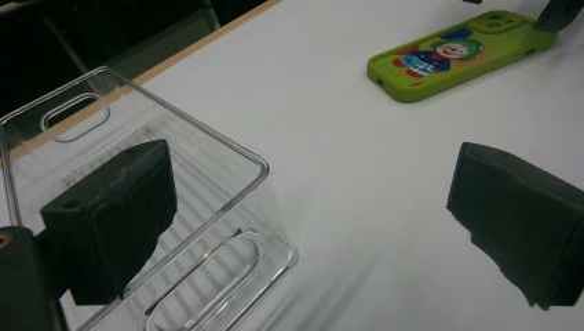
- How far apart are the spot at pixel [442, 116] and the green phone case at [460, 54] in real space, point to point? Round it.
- About 8 cm.
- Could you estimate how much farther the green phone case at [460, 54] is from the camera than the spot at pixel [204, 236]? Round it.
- It's 15 cm farther away.
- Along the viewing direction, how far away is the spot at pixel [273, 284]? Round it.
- About 17 cm.
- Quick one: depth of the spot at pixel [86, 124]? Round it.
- Its depth is about 38 cm.
